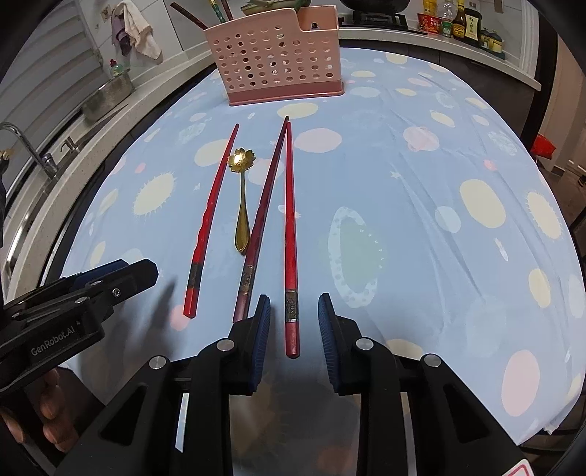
The front-to-back separation from the surface at (426, 292) back to the surface at (404, 167) is 54 mm.
The front-to-back separation from the surface at (375, 335) back to the surface at (389, 240) is 29 mm.
The front-to-back separation from the surface at (113, 323) back to the surface at (254, 89) is 134 mm.
In camera coordinates, the surface at (170, 296) has a depth of 151 mm.
The distance from the surface at (254, 89) to the surface at (389, 240) is 296 mm.
The surface at (113, 323) lies at a distance from the surface at (404, 167) of about 296 mm.
